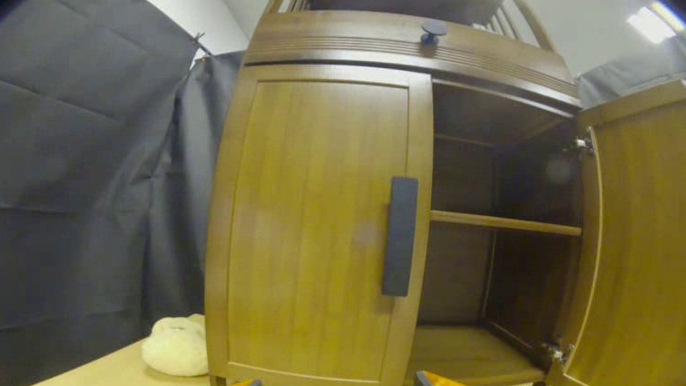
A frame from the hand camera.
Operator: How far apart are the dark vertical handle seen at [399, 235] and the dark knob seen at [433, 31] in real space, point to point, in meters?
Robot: 0.376
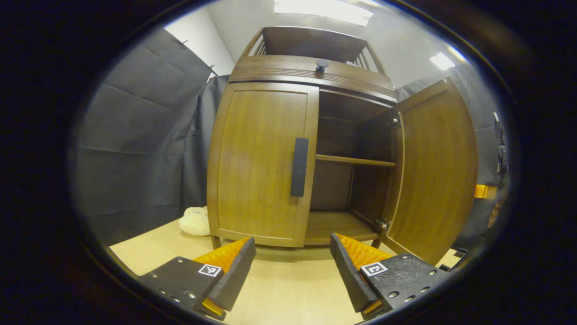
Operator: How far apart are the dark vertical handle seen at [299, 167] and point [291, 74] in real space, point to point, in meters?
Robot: 0.316
